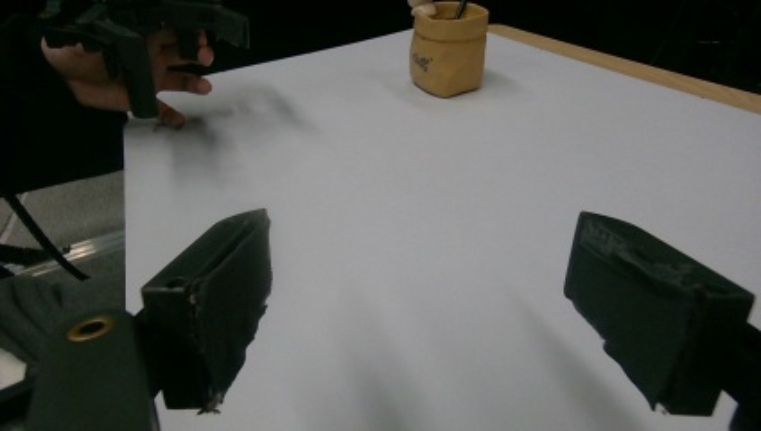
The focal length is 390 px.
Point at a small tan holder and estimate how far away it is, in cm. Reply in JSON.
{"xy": [447, 49], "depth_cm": 37.6}
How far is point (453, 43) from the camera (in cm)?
37.3
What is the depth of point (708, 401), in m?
0.067
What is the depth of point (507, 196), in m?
0.275
